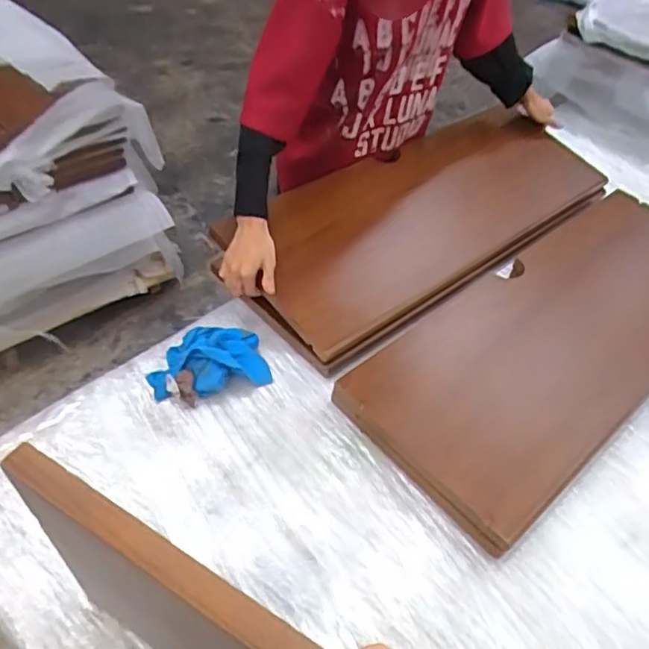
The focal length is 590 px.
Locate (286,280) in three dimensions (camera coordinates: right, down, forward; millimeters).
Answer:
(-63, -74, 986)

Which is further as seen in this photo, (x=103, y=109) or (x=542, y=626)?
(x=103, y=109)

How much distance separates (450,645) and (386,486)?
214 millimetres

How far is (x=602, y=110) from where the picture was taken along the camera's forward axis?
66.61 inches

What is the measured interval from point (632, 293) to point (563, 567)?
2.050 ft

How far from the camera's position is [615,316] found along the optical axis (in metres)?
1.12

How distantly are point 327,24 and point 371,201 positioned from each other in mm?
373

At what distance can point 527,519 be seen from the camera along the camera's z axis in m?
0.78

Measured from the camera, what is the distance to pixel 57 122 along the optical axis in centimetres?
157.4

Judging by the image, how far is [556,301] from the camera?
1127 millimetres

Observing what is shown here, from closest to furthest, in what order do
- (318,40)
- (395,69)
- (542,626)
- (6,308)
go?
1. (542,626)
2. (318,40)
3. (395,69)
4. (6,308)

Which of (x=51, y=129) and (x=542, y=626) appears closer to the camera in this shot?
(x=542, y=626)

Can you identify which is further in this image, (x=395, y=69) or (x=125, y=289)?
(x=125, y=289)

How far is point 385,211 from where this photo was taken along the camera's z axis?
1195mm

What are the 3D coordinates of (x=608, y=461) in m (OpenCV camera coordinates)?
(0.433, 0.209, 0.900)

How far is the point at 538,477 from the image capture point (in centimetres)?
77.8

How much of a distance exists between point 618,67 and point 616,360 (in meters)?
0.95

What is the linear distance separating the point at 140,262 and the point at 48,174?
1.425 ft

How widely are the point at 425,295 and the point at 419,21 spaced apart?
465mm

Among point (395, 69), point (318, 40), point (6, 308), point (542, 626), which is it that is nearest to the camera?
point (542, 626)

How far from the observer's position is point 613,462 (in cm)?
90.0

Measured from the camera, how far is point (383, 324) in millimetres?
1008

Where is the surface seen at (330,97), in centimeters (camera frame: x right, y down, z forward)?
(1.1, -40.8, 106.2)
